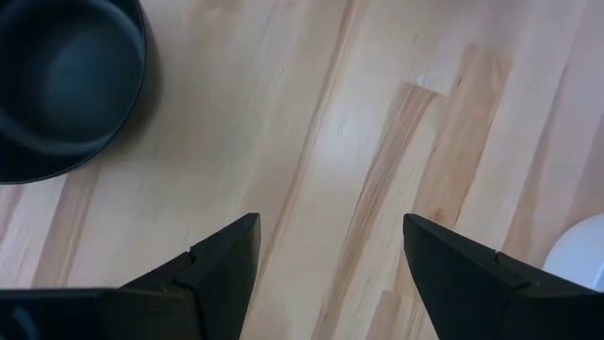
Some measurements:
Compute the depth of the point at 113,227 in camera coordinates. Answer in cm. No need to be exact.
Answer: 25
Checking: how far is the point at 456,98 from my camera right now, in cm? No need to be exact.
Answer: 28
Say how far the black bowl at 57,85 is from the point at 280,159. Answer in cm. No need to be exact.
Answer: 19
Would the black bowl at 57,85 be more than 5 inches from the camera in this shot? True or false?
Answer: True
